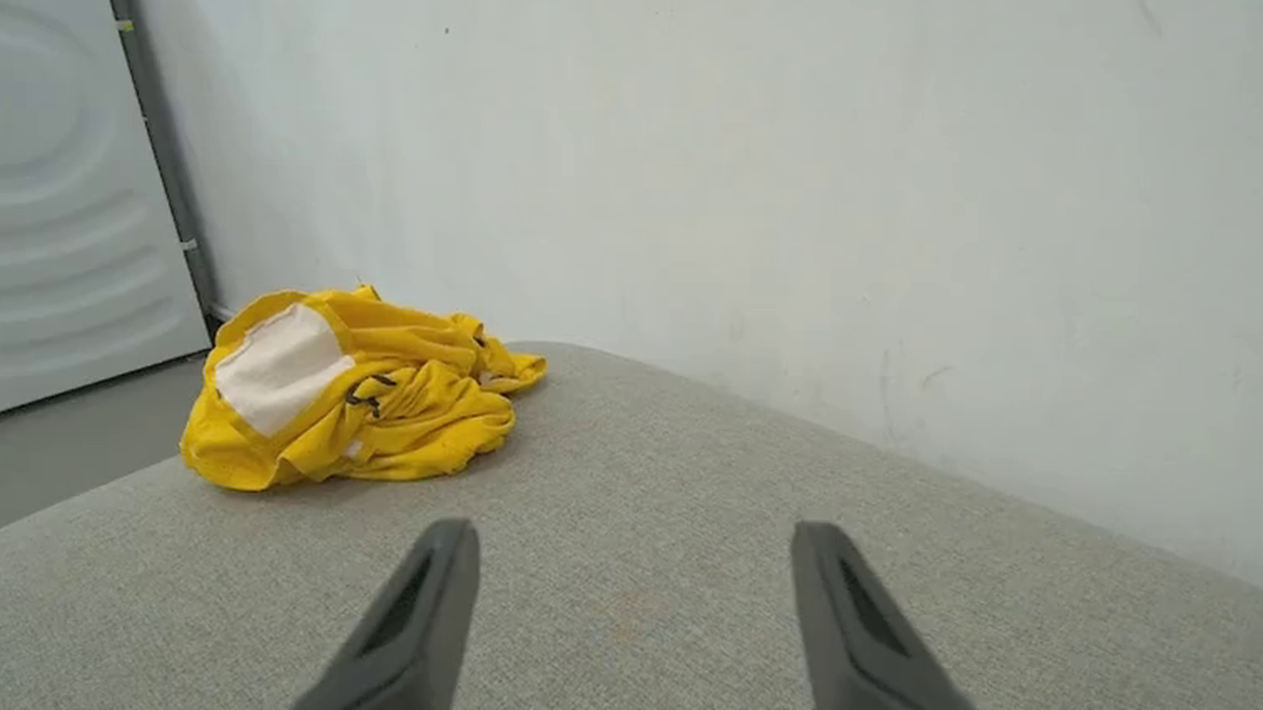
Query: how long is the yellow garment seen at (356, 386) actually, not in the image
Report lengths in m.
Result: Roughly 0.208 meters
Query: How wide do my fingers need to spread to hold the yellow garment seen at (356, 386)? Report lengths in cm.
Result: Roughly 9.9 centimeters
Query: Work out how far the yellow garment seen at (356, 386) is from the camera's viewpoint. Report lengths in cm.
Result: Roughly 41.7 centimeters
